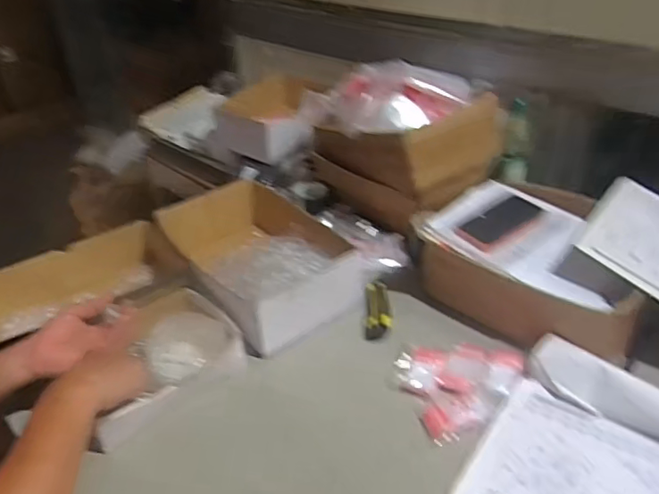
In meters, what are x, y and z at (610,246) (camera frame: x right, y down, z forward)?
(0.399, -0.001, 0.808)

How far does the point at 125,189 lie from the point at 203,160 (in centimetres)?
90.2

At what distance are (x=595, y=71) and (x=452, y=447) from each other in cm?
71.1

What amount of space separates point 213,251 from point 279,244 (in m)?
0.129

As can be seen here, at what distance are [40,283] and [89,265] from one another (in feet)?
0.281

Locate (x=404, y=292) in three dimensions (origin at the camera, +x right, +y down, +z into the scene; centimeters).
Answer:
(13.3, 8.2, 101.2)

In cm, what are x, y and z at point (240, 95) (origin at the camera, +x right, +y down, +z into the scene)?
(-22.0, -37.4, 140.7)

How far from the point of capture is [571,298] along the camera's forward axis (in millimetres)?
791

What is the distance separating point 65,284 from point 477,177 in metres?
0.784

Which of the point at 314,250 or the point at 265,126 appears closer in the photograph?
the point at 314,250

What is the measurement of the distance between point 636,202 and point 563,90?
295mm

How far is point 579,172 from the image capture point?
3.579 feet

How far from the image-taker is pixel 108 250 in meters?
1.050

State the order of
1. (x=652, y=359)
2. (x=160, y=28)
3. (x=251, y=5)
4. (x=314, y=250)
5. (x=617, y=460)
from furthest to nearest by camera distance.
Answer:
(x=160, y=28), (x=251, y=5), (x=314, y=250), (x=652, y=359), (x=617, y=460)

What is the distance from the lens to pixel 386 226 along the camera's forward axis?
113.5 cm

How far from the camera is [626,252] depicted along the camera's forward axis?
811mm

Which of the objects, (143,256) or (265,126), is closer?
(143,256)

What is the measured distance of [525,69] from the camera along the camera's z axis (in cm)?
109.0

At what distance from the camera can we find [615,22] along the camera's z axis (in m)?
0.953

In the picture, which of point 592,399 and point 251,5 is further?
point 251,5

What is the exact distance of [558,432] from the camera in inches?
28.43

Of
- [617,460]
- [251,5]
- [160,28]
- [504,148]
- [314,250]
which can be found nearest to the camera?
[617,460]

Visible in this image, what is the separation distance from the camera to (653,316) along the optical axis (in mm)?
851
